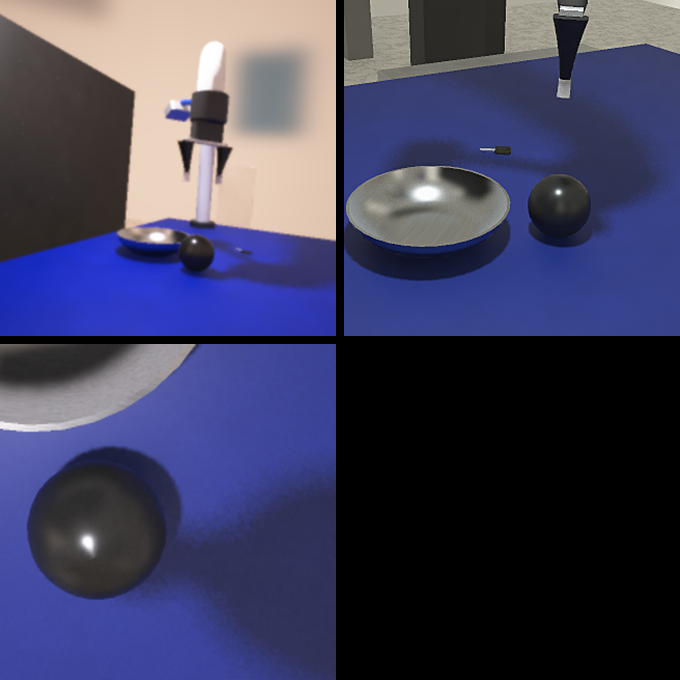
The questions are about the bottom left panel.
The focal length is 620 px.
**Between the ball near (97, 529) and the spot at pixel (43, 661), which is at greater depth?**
The spot at pixel (43, 661)

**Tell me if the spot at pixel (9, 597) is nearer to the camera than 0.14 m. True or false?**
False

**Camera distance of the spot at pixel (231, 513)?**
0.335 m

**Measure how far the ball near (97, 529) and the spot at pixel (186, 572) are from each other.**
0.096 m

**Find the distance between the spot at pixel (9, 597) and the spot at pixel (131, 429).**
0.118 m

